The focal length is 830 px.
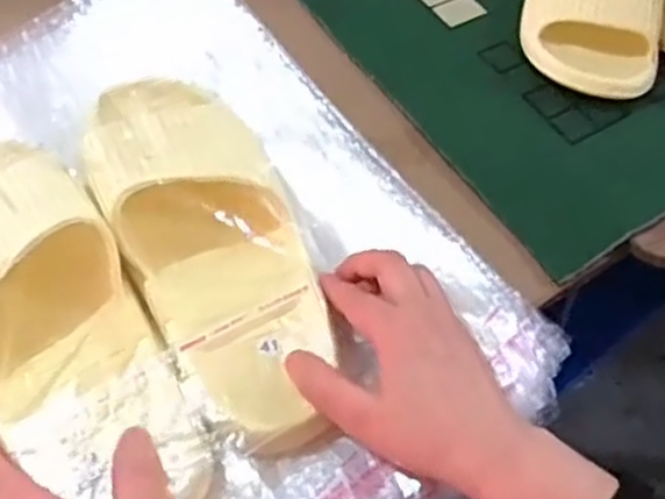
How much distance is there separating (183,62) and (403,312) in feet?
0.880

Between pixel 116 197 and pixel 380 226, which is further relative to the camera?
pixel 380 226

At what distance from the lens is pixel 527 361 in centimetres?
48.7

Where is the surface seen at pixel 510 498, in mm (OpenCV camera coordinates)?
(90, 124, 414)

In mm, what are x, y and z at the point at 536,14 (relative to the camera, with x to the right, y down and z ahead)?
(169, -194, 661)

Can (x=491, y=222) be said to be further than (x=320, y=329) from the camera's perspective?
Yes

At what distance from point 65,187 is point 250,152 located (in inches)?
4.34

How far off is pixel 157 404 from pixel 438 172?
0.266m

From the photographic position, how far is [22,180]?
1.654 ft

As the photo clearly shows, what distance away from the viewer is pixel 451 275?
516 millimetres

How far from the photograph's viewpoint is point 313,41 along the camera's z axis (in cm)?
70.3

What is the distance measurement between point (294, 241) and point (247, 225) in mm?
31

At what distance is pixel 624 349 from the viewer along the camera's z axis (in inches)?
53.26

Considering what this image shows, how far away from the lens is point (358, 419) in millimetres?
435

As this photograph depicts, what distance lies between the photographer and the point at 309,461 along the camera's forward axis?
464 millimetres

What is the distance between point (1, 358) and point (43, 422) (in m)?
0.041

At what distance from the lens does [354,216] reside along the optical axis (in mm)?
547

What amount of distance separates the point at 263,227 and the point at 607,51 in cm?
31.7

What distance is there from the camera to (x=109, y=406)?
465 millimetres

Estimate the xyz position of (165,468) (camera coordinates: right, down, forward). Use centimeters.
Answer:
(-8.4, 11.1, 44.4)
